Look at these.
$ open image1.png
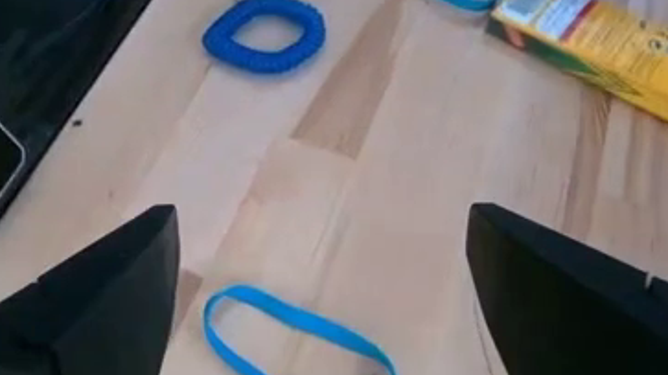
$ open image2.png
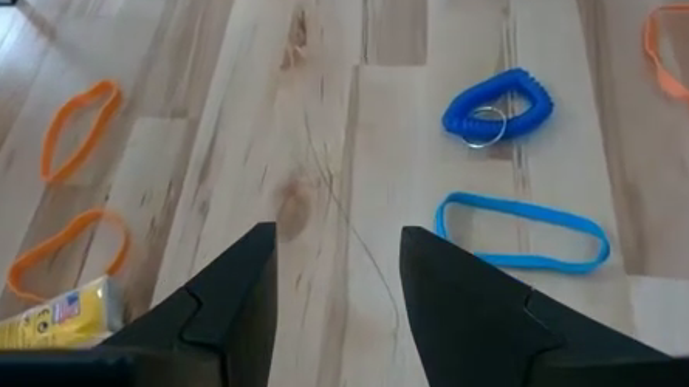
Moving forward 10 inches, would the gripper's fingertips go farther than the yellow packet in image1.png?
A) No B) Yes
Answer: B)
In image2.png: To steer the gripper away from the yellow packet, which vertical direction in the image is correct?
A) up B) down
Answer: A)
